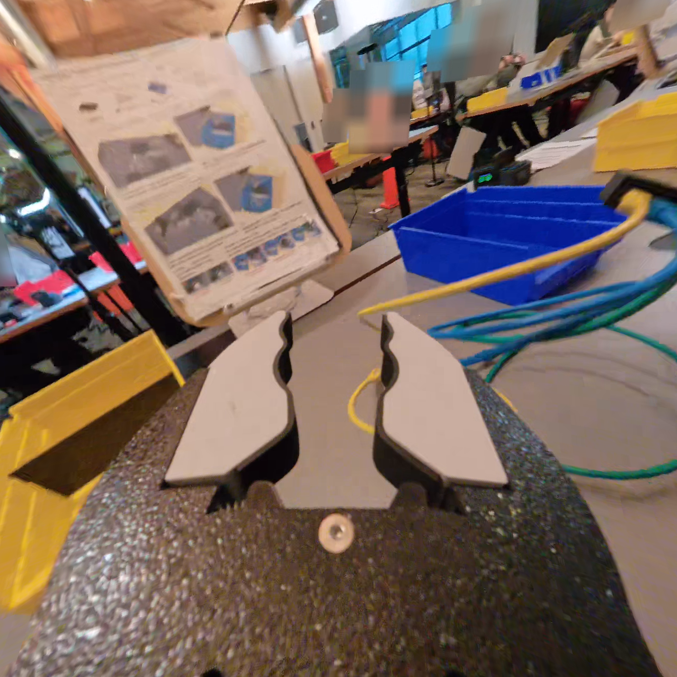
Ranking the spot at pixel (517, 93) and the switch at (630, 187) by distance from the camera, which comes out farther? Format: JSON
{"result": "spot at pixel (517, 93)"}
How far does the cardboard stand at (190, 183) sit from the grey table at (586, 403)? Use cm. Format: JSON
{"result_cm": 61.3}
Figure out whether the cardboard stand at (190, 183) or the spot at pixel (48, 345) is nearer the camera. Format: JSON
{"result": "cardboard stand at (190, 183)"}
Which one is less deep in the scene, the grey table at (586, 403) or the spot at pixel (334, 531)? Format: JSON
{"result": "spot at pixel (334, 531)"}
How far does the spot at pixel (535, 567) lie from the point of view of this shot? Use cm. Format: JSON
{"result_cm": 4.5}
